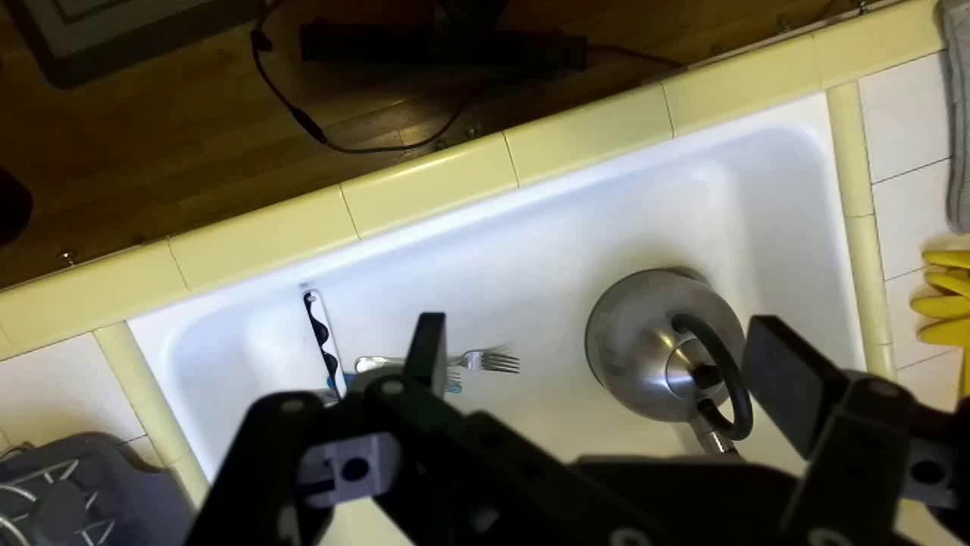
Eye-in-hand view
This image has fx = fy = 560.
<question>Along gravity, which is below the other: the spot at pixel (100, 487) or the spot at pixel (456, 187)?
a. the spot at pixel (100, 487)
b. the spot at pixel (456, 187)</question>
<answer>b.</answer>
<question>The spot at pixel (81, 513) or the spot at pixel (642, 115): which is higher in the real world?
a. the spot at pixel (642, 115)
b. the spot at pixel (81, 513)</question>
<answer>b.</answer>
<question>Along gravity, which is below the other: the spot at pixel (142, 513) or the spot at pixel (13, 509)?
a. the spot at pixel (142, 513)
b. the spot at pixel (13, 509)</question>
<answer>a.</answer>
